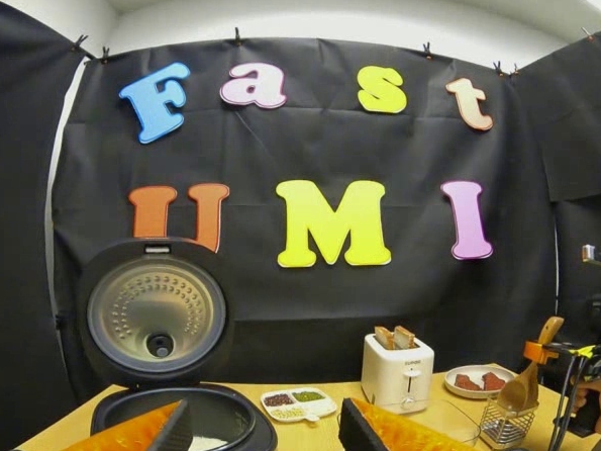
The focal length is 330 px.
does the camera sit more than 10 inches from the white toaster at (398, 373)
Yes
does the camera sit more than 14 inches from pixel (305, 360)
Yes
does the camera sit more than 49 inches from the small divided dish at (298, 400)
No
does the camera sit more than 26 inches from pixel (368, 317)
Yes
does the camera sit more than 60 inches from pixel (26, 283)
No
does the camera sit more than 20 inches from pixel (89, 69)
Yes
